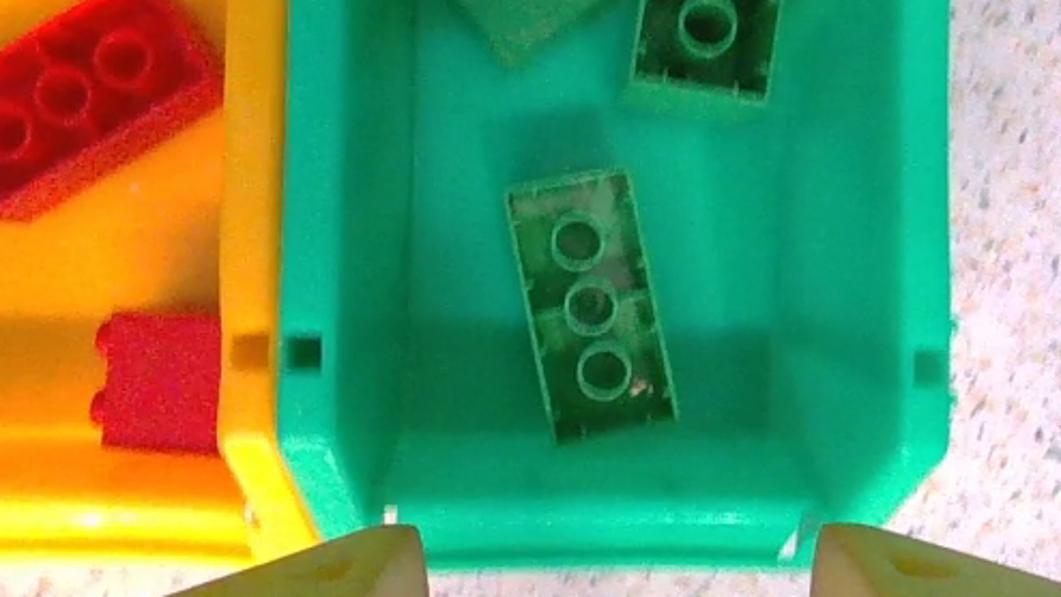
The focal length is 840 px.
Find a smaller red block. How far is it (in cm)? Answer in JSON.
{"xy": [157, 374], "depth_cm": 18.7}
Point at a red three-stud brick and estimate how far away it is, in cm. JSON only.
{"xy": [67, 95], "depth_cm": 19.9}
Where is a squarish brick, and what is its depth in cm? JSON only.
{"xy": [709, 24], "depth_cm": 19.2}
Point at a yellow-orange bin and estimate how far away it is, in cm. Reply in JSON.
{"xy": [241, 56], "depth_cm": 14.7}
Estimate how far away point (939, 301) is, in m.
0.155
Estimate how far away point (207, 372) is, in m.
0.187
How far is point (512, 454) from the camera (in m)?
0.200
